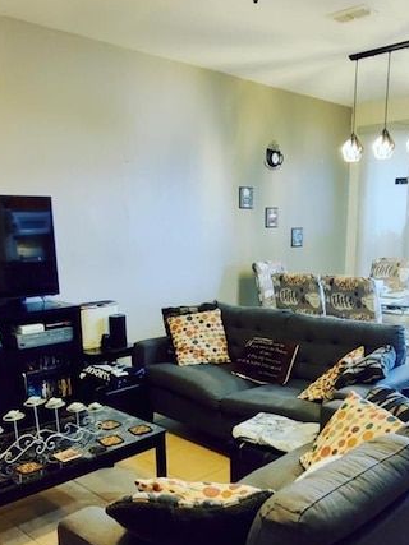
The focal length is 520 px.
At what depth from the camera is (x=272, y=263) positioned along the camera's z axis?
5525 mm

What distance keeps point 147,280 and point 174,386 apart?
1.31 m

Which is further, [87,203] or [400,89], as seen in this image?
[400,89]

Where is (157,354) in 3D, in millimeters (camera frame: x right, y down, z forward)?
(-350, 627, 3880)

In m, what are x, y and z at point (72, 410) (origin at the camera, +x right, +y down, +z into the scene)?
(-0.69, 0.72, 2.65)

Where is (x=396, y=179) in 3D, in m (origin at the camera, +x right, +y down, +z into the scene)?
(2.33, -1.09, 6.58)

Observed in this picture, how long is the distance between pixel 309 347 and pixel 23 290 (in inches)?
78.9

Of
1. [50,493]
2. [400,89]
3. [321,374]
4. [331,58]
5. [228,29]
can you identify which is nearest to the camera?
[50,493]

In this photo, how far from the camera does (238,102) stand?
210 inches

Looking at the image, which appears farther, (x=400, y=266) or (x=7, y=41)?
(x=400, y=266)

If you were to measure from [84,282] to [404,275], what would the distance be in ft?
11.0

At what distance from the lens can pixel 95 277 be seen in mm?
4247

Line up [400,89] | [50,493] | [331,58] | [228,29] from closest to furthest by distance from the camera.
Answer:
[50,493] < [228,29] < [331,58] < [400,89]

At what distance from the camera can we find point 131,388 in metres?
3.66

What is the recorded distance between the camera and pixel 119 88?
4.37 m

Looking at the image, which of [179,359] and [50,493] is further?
[179,359]

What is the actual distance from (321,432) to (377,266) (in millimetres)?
3859

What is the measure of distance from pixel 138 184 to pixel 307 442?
276 cm

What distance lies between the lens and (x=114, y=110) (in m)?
4.34

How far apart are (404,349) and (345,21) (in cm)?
229

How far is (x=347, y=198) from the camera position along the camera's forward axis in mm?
6776

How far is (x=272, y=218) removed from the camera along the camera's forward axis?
5.75 metres

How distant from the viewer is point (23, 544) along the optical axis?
230 centimetres
